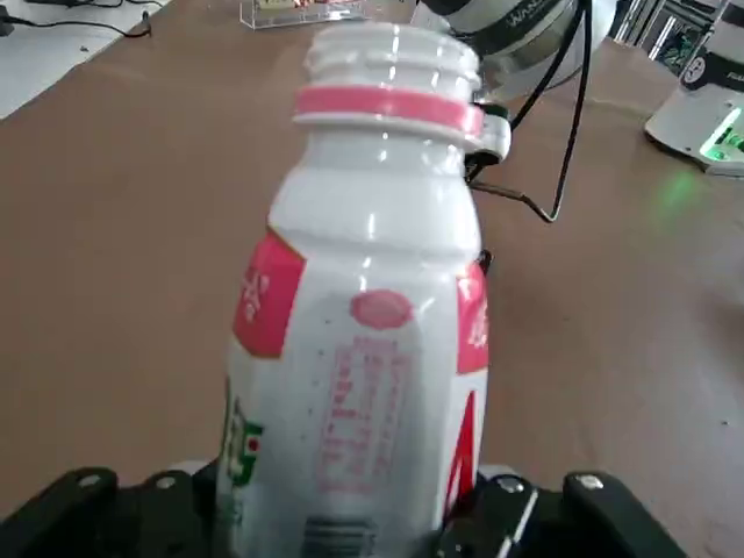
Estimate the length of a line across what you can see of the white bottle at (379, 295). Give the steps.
Real size ≈ 5.0 cm
Edges: (245, 284), (484, 305)
Size in the image = √((484 - 245)² + (305 - 284)²) = 240 px
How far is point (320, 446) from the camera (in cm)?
8.7
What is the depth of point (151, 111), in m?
0.601
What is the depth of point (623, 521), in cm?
8.9
